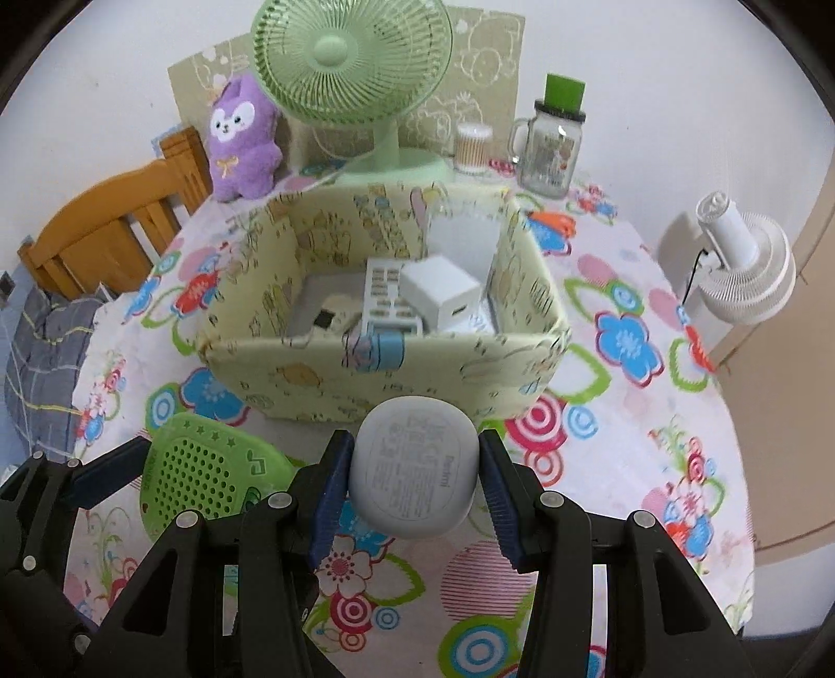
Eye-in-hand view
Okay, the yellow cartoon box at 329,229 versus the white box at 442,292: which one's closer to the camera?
The white box.
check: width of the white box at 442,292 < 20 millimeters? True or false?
False.
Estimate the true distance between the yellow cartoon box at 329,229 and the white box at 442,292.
4.7 inches.
